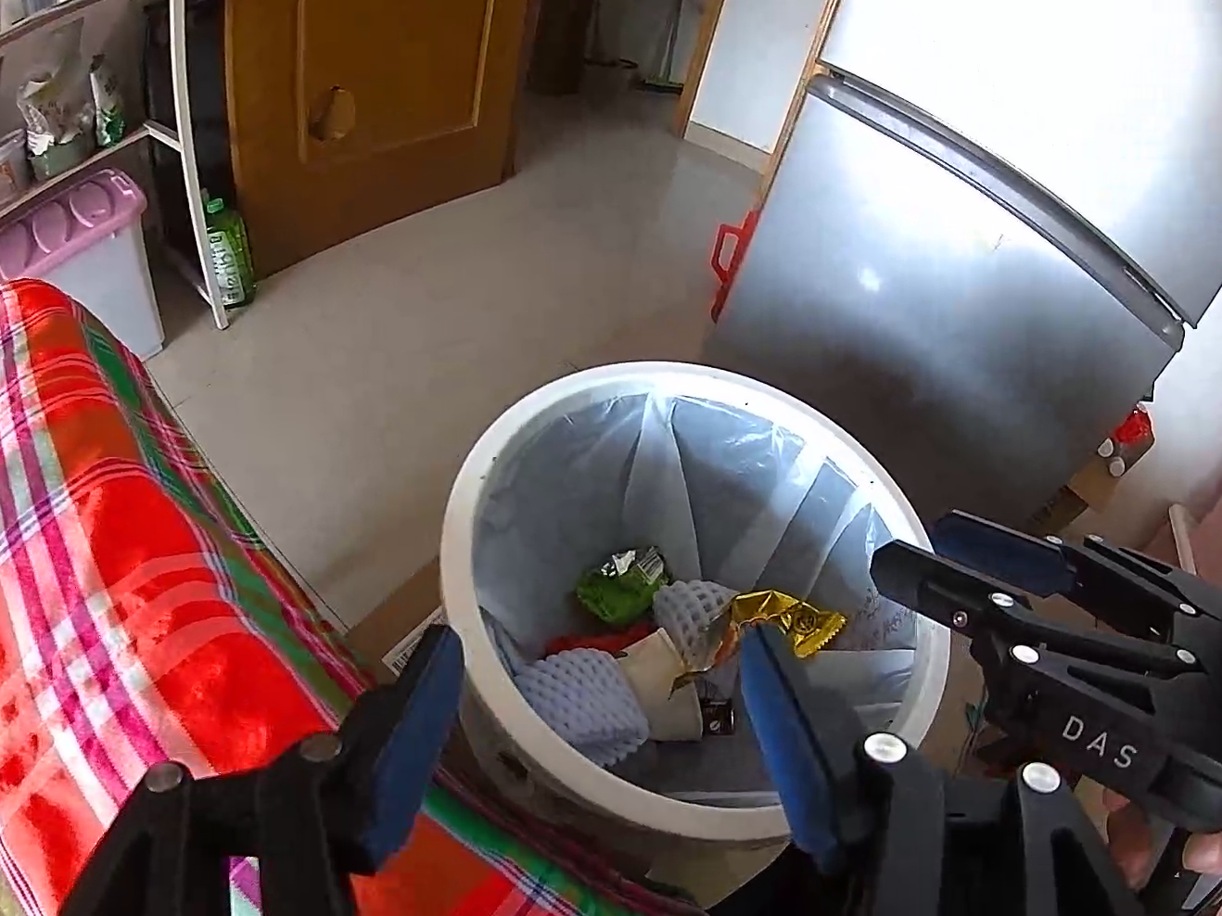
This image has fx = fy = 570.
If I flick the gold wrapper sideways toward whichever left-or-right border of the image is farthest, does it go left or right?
Left.
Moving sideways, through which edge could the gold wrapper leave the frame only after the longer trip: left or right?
Left.
